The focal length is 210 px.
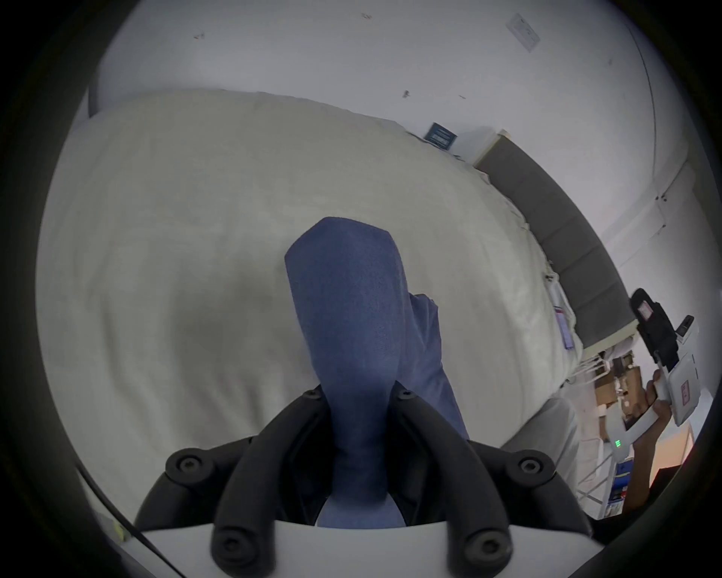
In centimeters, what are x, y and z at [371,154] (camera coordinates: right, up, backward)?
(2.4, 33.5, -46.3)

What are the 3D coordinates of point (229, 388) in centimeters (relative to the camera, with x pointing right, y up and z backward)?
(-11.1, -8.4, -14.5)

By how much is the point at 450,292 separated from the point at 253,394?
12.07 inches

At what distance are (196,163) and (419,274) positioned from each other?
399mm

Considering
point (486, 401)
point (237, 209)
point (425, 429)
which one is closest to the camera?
point (425, 429)

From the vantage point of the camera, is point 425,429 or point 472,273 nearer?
point 425,429

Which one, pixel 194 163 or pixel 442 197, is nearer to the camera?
pixel 194 163

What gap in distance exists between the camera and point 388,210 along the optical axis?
1.182ft

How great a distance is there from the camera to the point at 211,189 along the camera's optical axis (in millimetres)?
222

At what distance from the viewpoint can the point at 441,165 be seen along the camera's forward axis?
0.686 meters

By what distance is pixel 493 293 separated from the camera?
1.302 ft

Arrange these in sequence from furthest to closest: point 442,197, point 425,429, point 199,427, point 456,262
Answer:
point 442,197 > point 456,262 > point 199,427 > point 425,429

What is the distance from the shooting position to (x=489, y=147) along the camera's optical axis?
915mm

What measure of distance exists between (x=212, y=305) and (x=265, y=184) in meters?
0.193

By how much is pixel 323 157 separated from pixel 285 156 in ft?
0.259

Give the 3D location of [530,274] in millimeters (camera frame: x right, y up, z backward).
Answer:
(547, 49, -552)

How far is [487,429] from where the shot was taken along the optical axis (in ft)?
0.767

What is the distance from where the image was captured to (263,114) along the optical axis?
0.388m

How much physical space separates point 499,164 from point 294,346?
4.222 feet

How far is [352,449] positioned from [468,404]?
237 millimetres

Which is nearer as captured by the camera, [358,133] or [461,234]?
[461,234]

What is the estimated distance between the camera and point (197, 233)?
19.0 centimetres

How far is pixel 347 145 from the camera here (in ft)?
1.438
